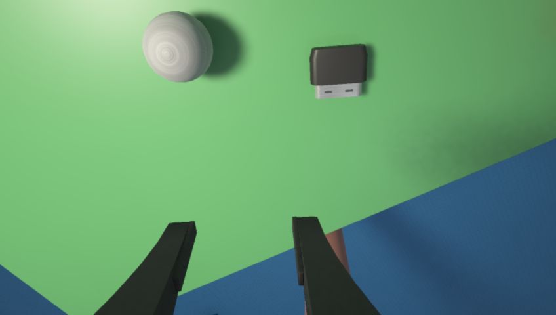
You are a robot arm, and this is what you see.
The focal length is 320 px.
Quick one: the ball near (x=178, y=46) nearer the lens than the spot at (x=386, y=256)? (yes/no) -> Yes.
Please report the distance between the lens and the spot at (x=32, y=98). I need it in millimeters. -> 247
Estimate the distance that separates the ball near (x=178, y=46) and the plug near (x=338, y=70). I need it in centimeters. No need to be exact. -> 10
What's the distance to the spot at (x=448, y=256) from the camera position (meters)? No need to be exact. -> 1.31
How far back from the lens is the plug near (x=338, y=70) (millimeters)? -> 213
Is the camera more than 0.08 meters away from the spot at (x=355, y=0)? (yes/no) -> Yes.
